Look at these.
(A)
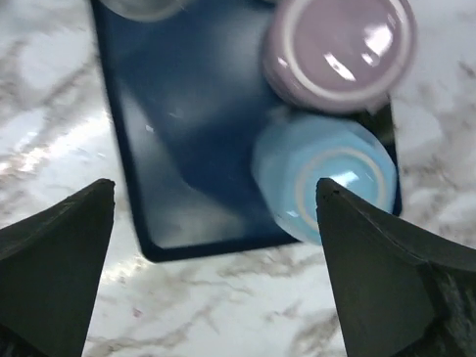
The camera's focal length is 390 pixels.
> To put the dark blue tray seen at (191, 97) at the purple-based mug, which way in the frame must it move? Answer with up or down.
up
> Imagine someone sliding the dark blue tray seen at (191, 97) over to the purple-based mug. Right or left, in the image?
right
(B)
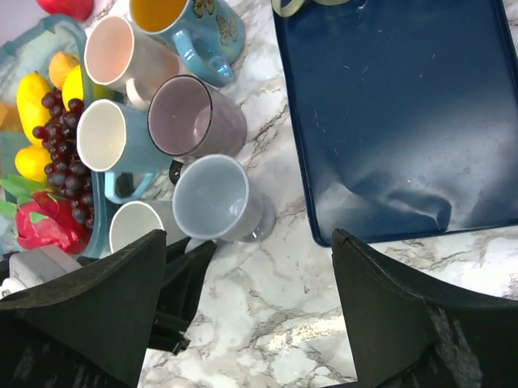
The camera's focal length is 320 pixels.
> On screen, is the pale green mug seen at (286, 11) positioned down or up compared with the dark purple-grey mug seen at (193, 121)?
up
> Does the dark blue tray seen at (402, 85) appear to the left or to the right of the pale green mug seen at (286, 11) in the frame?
right
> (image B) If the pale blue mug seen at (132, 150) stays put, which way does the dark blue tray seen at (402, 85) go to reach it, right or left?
left
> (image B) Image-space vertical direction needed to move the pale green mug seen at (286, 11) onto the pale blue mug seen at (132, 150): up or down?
down
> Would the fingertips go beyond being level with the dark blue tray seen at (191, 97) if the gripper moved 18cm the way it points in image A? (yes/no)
yes
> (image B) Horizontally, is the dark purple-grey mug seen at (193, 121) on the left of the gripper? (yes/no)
yes
